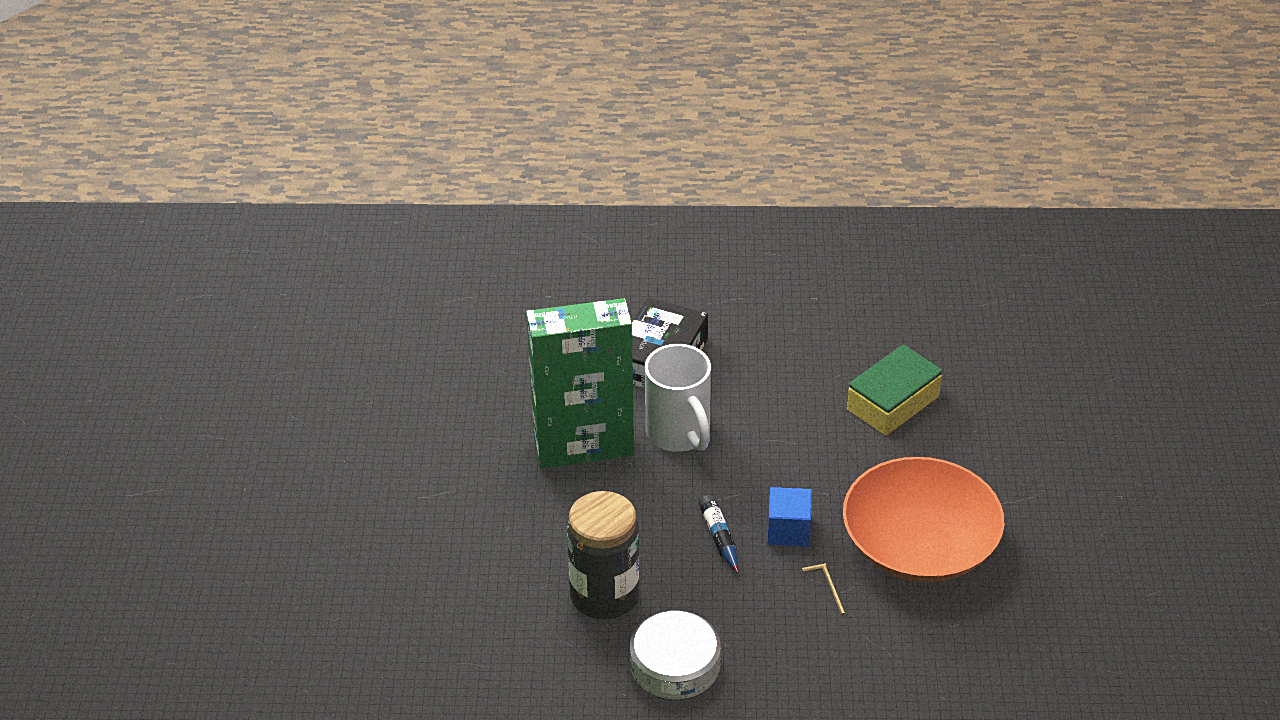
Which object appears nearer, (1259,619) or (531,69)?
(1259,619)

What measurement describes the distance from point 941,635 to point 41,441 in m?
0.953

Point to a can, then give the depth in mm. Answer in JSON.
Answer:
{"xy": [675, 655], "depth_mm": 2013}

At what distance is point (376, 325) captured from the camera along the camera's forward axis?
7.861ft

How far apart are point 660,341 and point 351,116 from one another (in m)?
1.929

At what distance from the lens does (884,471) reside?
7.132 ft

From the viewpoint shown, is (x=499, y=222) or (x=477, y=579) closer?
(x=477, y=579)

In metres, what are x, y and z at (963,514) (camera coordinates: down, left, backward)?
(0.154, -0.323, -2.165)

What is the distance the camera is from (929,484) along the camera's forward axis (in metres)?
2.182

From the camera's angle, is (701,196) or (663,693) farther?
(701,196)

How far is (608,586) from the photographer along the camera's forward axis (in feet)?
6.725

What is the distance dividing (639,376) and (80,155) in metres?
2.045

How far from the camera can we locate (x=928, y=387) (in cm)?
227.5

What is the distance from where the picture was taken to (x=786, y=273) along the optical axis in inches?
96.56

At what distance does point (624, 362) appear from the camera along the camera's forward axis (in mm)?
2153

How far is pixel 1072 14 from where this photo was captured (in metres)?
4.326

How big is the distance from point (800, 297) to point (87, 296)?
2.624 ft

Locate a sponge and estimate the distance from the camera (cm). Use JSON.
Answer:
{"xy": [894, 389], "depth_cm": 225.8}

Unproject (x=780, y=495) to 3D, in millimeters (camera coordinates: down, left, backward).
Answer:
(134, -139, -2149)
